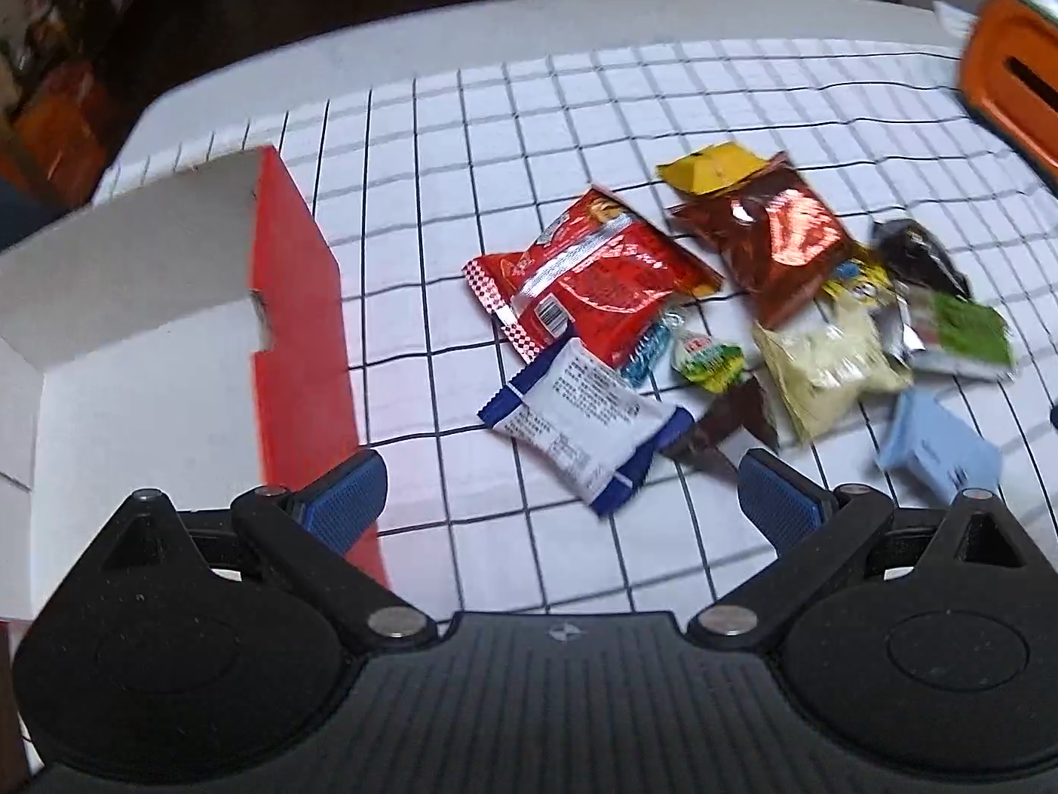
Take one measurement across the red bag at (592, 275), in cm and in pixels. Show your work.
True size ≈ 10.0 cm
Endpoints: (509, 340), (654, 228)
Size in pixels = √((654 − 509)² + (340 − 228)²) = 183 px
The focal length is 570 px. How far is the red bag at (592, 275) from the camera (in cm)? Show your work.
Depth = focal length × true size / size in pixels = 570 × 10.0 / 183 = 31.1 cm
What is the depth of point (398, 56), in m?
0.460
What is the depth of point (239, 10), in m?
2.015
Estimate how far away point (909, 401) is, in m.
0.261
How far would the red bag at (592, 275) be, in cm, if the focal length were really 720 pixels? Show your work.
Depth = focal length × true size / size in pixels = 720 × 10.0 / 183 = 39.3 cm
